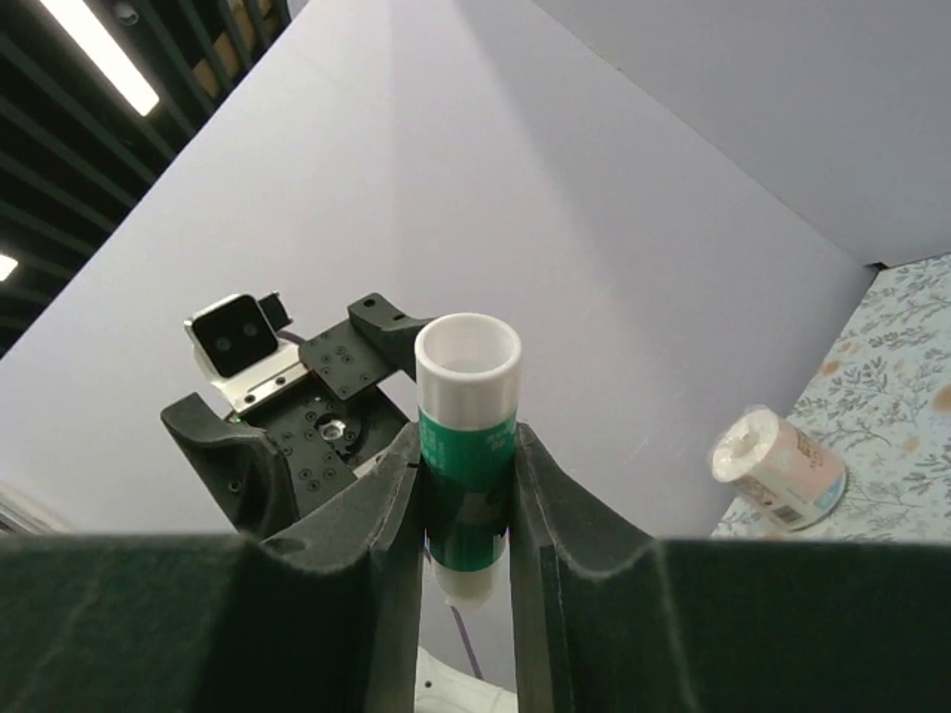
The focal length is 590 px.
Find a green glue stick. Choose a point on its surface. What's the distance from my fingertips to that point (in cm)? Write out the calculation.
Where the fingertips would meet: at (470, 438), depth ~ 14.9 cm
Green glue stick: at (467, 352), depth ~ 11.1 cm
Forward = object depth - fingertip depth = 11.1 - 14.9 = -3.8 cm
Right of the fingertips ~ 0.0 cm
Down from the fingertips ~ -2.1 cm
Total distance = sqrt(forward**2 + right**2 + down**2) = sqrt((-3.8)**2 + 0.0**2 + (-2.1)**2) = 4.3 cm
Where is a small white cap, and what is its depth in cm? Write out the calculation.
Position in the image: (467, 590)
Opposite edges: (439, 584), (494, 583)
Span in the image = sqrt((494 - 439)**2 + (584 - 583)**2) = 55 px
Actual span ~ 1.3 cm
Depth = focal length * actual span / span in the image = 590 * 1.3 / 55 = 13.9 cm
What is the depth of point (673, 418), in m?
0.889
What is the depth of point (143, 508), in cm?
77.4
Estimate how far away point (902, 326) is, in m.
0.765
